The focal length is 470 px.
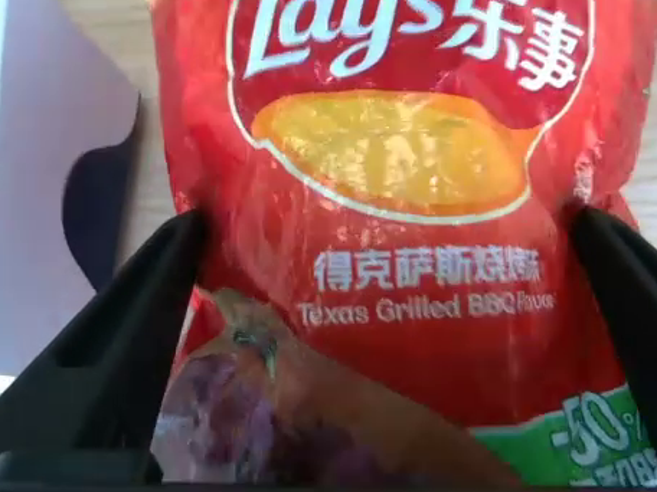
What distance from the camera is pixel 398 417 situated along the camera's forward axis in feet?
0.262

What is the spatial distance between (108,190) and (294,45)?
0.091 m

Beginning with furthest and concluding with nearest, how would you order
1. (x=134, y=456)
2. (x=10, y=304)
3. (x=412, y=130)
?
(x=10, y=304)
(x=412, y=130)
(x=134, y=456)

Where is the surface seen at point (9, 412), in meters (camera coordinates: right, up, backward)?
(-0.044, -0.023, -0.068)

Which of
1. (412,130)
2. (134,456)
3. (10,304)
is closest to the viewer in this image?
(134,456)

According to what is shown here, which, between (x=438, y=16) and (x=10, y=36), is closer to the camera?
(x=438, y=16)

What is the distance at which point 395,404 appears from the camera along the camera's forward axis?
80 millimetres

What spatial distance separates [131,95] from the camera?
168 mm

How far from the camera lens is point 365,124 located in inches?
3.39

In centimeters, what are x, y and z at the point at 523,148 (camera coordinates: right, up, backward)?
(3.8, 1.9, -8.8)

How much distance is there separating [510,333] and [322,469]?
0.041 metres

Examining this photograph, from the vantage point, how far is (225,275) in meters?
0.101

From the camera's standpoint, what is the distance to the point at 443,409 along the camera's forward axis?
0.262 feet

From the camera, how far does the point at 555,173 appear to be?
0.308 feet

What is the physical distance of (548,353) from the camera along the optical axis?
8.4cm

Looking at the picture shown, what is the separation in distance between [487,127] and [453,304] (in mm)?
34

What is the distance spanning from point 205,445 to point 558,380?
69 millimetres

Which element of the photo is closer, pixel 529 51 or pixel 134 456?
pixel 134 456

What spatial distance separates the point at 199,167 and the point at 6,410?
58 millimetres

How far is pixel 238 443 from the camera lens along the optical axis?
8.8 cm

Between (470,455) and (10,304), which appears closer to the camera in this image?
(470,455)

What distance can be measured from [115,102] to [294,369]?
119mm

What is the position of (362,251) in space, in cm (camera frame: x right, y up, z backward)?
(0.6, -0.1, -8.2)
